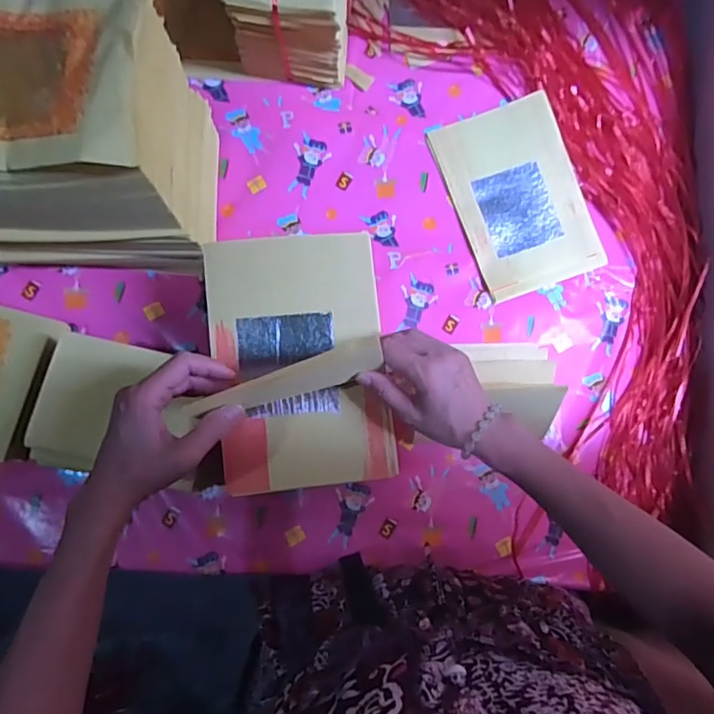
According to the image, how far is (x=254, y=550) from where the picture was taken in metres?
0.610

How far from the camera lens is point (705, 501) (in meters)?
0.569

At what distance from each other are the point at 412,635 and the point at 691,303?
52.3cm

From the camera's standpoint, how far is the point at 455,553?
611 mm

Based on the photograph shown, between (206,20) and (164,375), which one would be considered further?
(206,20)

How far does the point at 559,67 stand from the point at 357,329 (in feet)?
1.527

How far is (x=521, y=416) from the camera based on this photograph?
0.582 m

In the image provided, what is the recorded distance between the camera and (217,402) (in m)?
0.419

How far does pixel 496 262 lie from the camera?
658 mm

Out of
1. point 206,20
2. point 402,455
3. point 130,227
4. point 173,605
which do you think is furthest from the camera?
point 173,605

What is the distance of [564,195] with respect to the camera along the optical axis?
66.8 centimetres

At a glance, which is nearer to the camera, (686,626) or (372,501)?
(686,626)

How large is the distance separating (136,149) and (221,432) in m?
0.231

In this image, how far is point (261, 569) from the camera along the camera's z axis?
1.986 ft

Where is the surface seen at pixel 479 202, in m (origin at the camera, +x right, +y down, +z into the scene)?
(0.158, -0.196, 0.669)

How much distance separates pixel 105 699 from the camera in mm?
1305

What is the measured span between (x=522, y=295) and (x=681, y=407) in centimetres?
22.9

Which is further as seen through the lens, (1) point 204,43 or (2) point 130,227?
(1) point 204,43

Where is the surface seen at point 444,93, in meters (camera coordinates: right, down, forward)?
(0.116, -0.341, 0.688)

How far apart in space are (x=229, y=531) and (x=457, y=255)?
1.411 ft

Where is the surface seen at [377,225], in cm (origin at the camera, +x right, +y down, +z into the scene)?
(2.8, -16.4, 66.8)

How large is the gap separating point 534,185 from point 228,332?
0.433m

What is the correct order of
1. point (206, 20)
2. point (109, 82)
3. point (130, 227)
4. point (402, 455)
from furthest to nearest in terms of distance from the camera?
point (206, 20)
point (402, 455)
point (130, 227)
point (109, 82)
